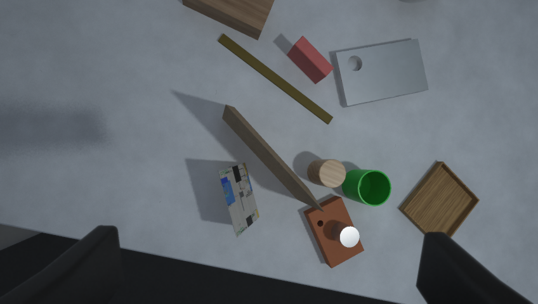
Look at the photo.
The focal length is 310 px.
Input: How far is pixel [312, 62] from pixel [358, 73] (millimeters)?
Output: roughly 72 millimetres
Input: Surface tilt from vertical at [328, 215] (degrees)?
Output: roughly 90°
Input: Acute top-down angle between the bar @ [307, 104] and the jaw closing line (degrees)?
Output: roughly 34°
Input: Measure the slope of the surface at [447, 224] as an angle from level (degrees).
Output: roughly 1°
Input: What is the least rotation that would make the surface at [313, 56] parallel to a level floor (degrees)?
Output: roughly 0°
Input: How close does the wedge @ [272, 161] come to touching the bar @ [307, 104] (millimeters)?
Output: roughly 52 millimetres
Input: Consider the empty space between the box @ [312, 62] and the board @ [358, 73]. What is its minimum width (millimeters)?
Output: roughly 18 millimetres
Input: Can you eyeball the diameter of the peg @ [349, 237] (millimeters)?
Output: roughly 23 millimetres
